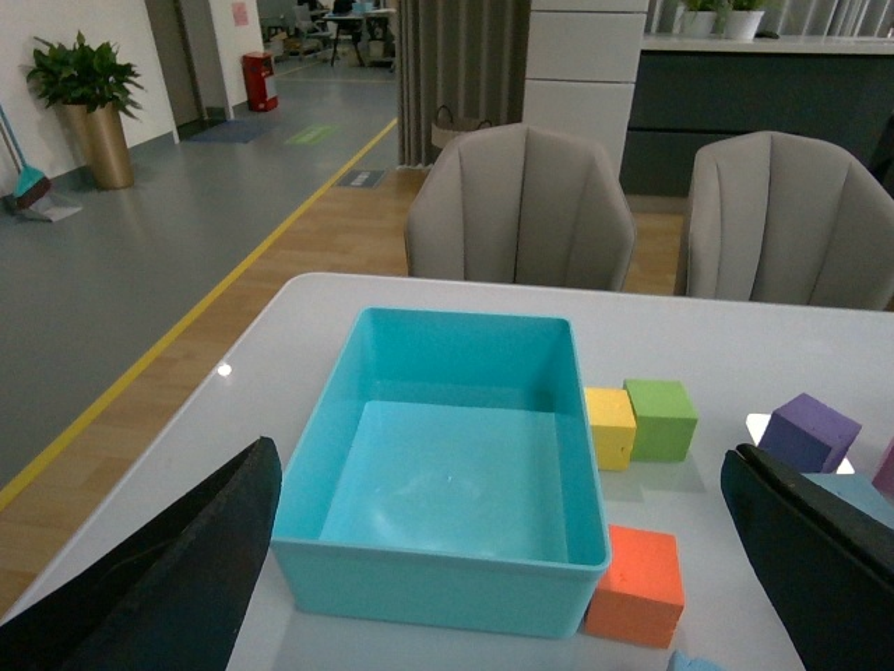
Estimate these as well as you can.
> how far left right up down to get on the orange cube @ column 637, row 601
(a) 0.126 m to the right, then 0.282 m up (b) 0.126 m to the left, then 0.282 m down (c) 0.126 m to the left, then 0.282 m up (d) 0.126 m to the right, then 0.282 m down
d
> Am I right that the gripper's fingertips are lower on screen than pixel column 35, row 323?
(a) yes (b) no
a
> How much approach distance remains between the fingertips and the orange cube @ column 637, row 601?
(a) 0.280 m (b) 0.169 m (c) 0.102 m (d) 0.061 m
b
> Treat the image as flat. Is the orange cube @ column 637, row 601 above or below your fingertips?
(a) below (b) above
a
